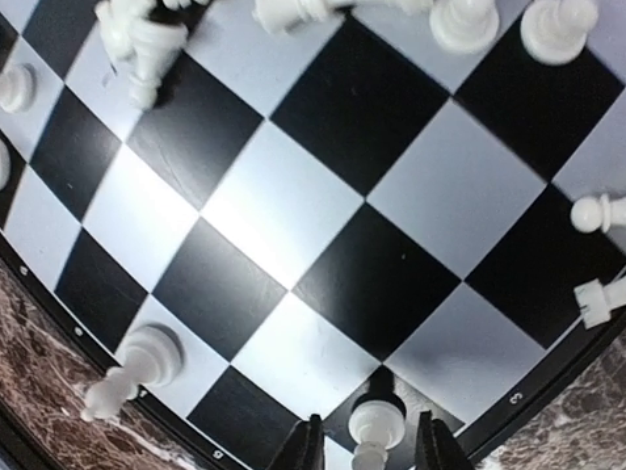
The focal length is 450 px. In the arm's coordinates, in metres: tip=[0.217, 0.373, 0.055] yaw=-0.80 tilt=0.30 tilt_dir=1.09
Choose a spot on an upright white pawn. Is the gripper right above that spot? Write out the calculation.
Upright white pawn: pixel (378, 424)
Where the gripper would land: (378, 385)
Error right in the picture ≈ -0.001 m
Error up in the picture ≈ -0.009 m
Picture right, in the arm's axes = (cos(yaw), sin(yaw)) = (cos(-0.80), sin(-0.80)) = (0.697, -0.717)
Picture up, in the arm's axes = (-sin(yaw), cos(yaw)) = (0.717, 0.697)
Move = error right × picture right + error up × picture up = -0.001 × (0.697, -0.717) + (-0.009) × (0.717, 0.697) = (-0.007, -0.006) m
New position = tip + move = (0.217, 0.373) + (-0.007, -0.006) = (0.210, 0.367) m
Length of the move = √((-0.007)² + (-0.006)²) = 0.009 m
Lined up (within 0.02 m)? 0.009 < 0.02, so yes
